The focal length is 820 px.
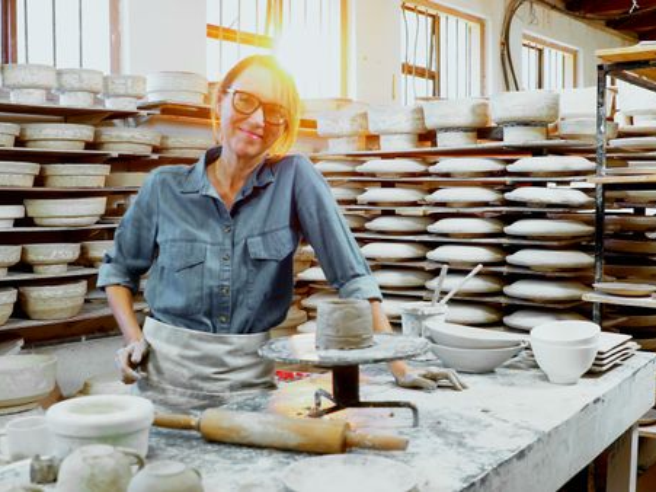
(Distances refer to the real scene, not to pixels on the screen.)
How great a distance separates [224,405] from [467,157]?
2759 mm

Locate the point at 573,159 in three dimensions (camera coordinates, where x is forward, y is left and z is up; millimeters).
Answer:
(3942, -1183, 416)

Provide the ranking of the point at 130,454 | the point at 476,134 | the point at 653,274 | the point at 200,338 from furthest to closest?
the point at 476,134, the point at 653,274, the point at 200,338, the point at 130,454

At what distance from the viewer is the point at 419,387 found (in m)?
2.02

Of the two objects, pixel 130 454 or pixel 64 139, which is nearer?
pixel 130 454

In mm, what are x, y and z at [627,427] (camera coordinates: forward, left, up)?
(2256, -826, -499)

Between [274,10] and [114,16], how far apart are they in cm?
160

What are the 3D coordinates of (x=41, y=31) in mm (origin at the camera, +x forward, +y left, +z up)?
(5004, 1725, 1292)

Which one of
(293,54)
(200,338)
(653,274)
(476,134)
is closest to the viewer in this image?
(200,338)

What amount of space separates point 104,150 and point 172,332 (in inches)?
112

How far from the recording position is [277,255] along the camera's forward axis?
2.16 meters

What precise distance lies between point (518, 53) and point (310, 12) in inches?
121

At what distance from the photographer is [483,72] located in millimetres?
8599

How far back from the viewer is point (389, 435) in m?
1.50

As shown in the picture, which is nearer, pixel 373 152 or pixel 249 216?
pixel 249 216

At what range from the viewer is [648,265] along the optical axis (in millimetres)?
4218

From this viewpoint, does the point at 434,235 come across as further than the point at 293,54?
No

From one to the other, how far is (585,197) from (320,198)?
2167 mm

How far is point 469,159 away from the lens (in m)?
4.30

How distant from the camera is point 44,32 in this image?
502 centimetres

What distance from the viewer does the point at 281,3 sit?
6619 mm

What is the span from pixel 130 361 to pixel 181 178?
1.64 feet

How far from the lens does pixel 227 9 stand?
6.32 meters
